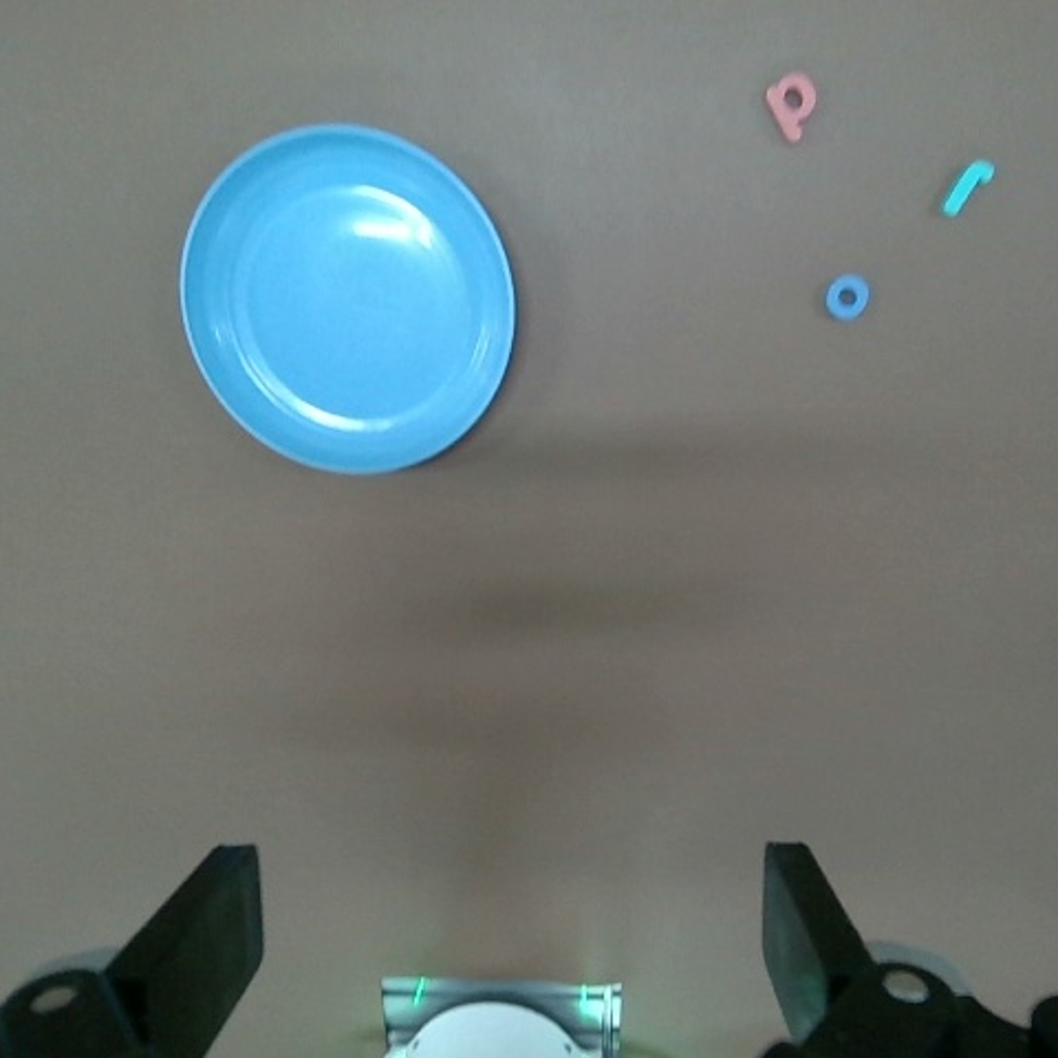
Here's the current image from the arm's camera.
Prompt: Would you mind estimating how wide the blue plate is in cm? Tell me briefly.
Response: Roughly 19.8 centimetres.

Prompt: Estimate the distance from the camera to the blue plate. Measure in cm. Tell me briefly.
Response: Close to 51.7 centimetres.

